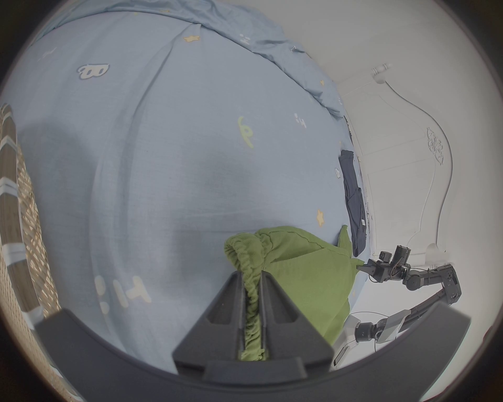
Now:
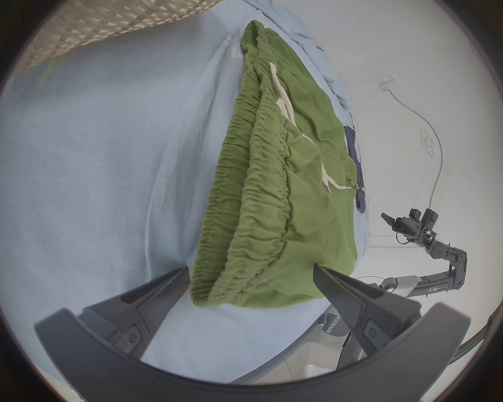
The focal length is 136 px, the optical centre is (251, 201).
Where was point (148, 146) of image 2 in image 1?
out of view
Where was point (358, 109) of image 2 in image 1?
[353, 110]
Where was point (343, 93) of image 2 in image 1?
[334, 103]
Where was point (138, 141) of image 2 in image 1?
out of view
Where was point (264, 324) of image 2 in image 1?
out of view
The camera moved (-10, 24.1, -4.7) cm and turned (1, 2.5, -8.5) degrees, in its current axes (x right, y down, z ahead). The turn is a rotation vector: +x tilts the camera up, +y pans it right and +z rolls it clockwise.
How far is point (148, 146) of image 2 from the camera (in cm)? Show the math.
Match in image 1: out of view, so can't triangulate
Depth by eye ≈ 6.6 cm
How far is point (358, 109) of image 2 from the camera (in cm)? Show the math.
Match in image 1: (353, 110)
Lens distortion: too large to triangulate
Depth by eye ≈ 84.3 cm
